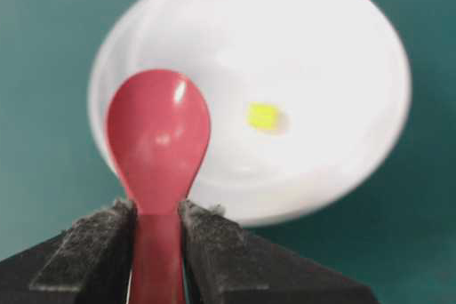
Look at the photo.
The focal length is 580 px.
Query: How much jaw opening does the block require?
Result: 0.6 inches.
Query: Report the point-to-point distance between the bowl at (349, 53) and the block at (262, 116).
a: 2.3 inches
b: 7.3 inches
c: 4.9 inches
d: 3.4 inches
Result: a
